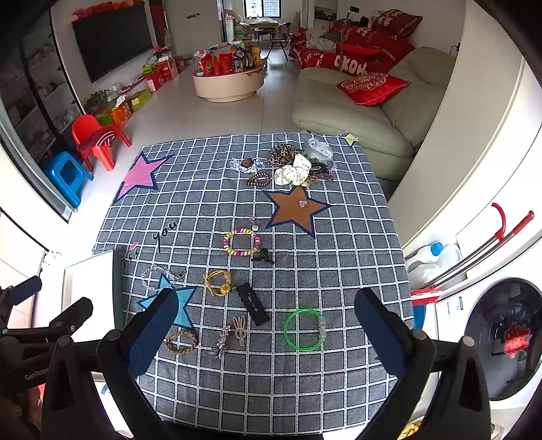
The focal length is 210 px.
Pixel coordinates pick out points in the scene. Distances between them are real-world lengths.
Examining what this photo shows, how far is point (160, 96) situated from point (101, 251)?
284.9cm

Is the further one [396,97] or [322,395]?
[396,97]

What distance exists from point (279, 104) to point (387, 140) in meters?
1.36

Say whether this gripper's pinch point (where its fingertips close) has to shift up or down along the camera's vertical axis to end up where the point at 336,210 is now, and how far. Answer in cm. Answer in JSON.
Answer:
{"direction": "up", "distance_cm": 8.2}

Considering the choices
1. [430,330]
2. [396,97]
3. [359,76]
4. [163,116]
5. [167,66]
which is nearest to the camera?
[430,330]

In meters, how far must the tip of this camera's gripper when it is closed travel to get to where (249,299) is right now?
0.24

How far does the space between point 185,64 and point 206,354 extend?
4.71 metres

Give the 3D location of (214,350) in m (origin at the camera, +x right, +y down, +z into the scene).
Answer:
(-0.088, 0.205, 0.309)

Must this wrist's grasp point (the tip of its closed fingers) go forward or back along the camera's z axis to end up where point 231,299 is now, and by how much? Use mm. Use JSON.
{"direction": "forward", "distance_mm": 229}

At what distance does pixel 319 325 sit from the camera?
328mm

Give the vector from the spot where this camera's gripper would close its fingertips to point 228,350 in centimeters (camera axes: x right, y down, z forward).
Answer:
(-6.4, 16.7, 18.1)

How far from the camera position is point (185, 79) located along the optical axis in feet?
8.35

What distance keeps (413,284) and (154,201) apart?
105.7 centimetres

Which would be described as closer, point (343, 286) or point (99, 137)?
point (343, 286)

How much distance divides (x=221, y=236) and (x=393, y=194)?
33.65 inches

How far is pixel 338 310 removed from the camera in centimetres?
34.0

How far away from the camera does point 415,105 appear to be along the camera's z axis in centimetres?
70.6

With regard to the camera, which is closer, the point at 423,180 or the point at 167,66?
the point at 423,180

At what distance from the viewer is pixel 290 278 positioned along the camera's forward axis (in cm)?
37.5

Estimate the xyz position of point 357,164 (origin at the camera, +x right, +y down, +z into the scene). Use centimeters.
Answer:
(26.4, -19.0, 53.4)

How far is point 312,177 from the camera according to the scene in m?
0.50

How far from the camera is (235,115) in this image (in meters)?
1.69

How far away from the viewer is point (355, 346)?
0.30 metres

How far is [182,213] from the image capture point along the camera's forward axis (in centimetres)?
45.9

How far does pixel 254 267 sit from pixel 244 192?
189mm

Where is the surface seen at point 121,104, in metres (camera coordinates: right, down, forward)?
(-1.743, -1.526, 1.711)

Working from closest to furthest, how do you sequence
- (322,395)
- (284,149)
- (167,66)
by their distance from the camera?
(322,395)
(284,149)
(167,66)
